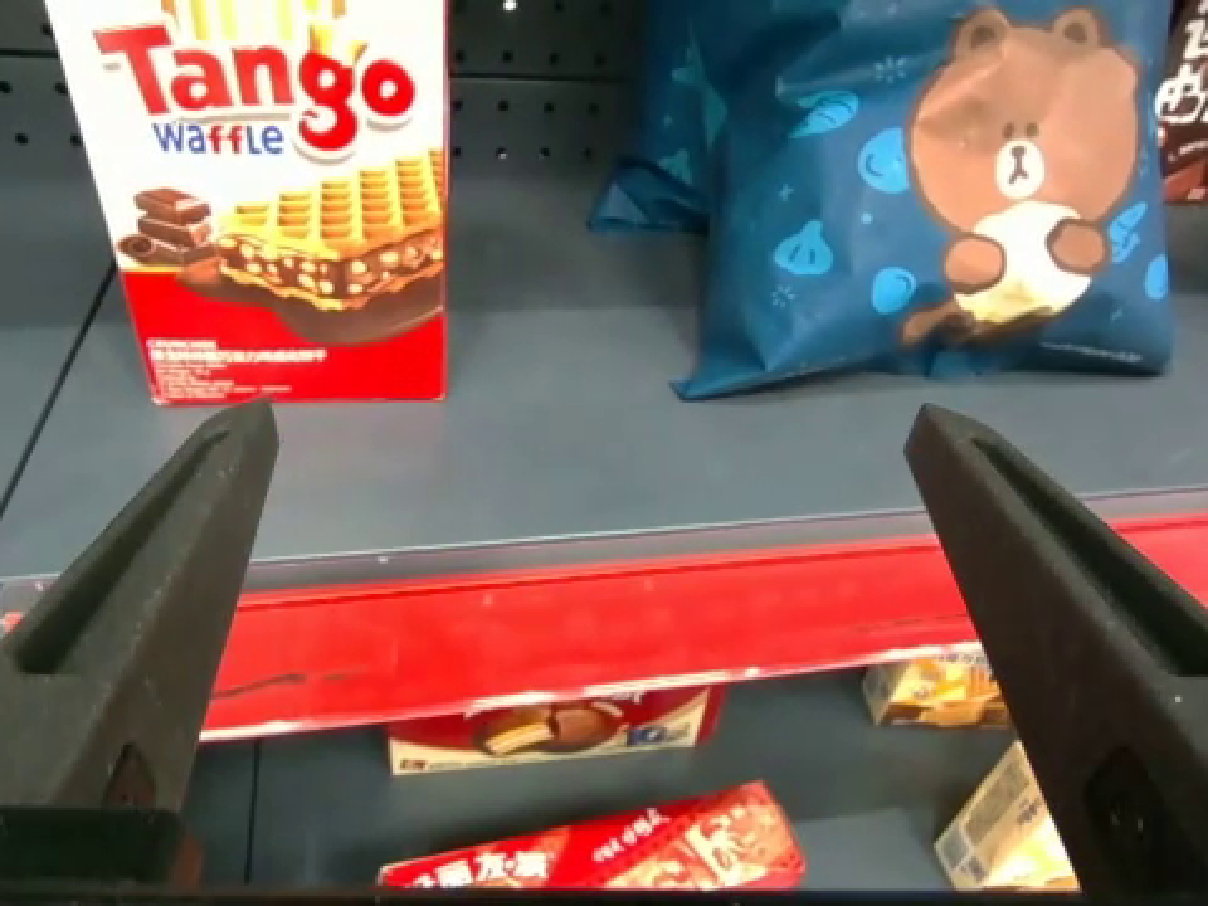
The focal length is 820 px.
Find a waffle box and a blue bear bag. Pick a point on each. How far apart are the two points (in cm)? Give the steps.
Waffle box: pixel (260, 104), depth ~ 21.6 cm
Blue bear bag: pixel (937, 212), depth ~ 26.1 cm
Gap across the image ~ 20.3 cm
Depth gap = 26.1 - 21.6 = 4.5 cm
Straight-line distance = sqrt(gap across the image**2 + depth gap**2) = sqrt(20.3**2 + 4.5**2) = 20.8 cm
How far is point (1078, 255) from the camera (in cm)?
27.0
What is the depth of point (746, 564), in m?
0.238
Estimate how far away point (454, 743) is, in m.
0.594
